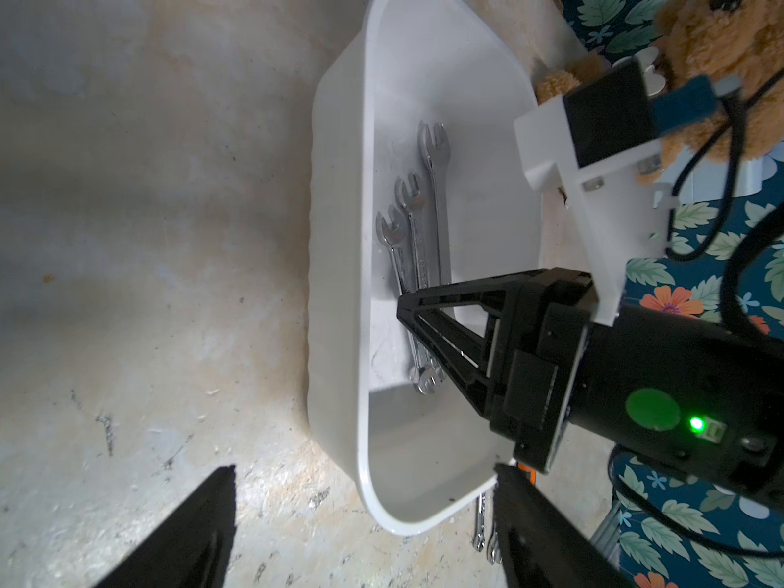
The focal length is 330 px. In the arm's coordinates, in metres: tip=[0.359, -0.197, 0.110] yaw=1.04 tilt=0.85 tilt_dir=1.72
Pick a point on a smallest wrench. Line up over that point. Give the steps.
Smallest wrench: at (392, 244)
Spot straight below the gripper: (253, 404)
Offset right in the image ≈ 0.090 m
Offset up in the image ≈ 0.084 m
Image right, in the arm's axes = (cos(yaw), sin(yaw)) = (cos(1.04), sin(1.04)) = (0.506, 0.862)
Image up, in the arm's axes = (-sin(yaw), cos(yaw)) = (-0.862, 0.506)
Move = offset right × image right + offset up × image up = 0.090 × (0.506, 0.862) + 0.084 × (-0.862, 0.506) = (-0.027, 0.120) m
New position = tip + move = (0.359, -0.197) + (-0.027, 0.120) = (0.332, -0.077) m
Length of the move = √((-0.027)² + 0.120²) = 0.123 m
Lined up before moving (within 0.02 m)? 0.123 ≥ 0.02, so no
